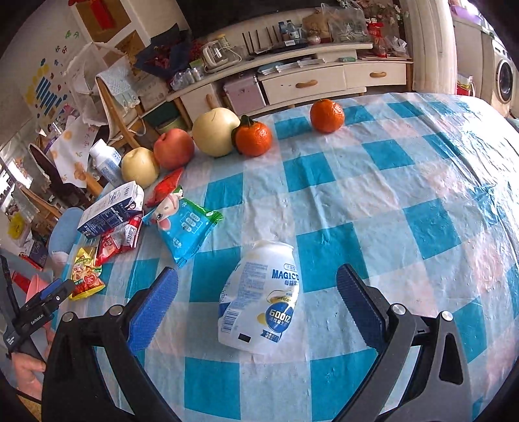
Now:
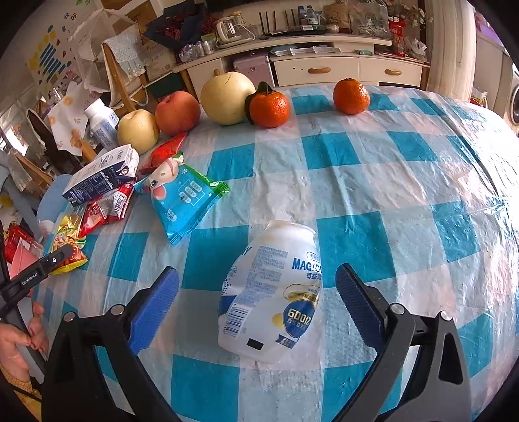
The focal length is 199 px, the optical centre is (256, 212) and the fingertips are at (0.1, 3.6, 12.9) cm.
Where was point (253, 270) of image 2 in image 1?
[242, 281]
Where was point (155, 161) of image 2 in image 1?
[159, 195]
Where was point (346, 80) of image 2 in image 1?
[319, 101]
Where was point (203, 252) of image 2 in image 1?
[205, 271]
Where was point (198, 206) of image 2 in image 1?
[198, 233]
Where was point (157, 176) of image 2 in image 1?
[161, 210]
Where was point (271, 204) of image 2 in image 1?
[258, 226]
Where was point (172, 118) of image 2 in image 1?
[169, 154]
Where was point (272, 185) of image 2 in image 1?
[259, 210]
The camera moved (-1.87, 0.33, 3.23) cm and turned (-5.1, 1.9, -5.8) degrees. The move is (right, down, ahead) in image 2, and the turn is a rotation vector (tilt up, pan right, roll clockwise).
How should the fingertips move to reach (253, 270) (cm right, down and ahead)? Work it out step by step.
In image 1: (242, 281)
Lens distortion: too large to triangulate
Depth by eye ≈ 11.5 cm
Right of the camera ≈ -0.2 cm
Down from the camera ≈ 3.5 cm
Offset = (right, down, depth) - fingertips = (-0.2, 3.5, 11.5) - (0.1, 3.6, 12.9) = (-0.3, -0.1, -1.4) cm
Would the fingertips close on that exact spot? yes
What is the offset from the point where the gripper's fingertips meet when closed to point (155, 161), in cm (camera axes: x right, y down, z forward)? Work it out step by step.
In image 1: (159, 195)
Lens distortion: too large to triangulate
Depth by eye ≈ 22.5 cm
Right of the camera ≈ -12.8 cm
Down from the camera ≈ -6.5 cm
Offset = (right, down, depth) - fingertips = (-12.8, -6.5, 22.5) - (0.1, 3.6, 12.9) = (-12.9, -10.1, 9.6) cm
Would the fingertips close on that exact spot? no
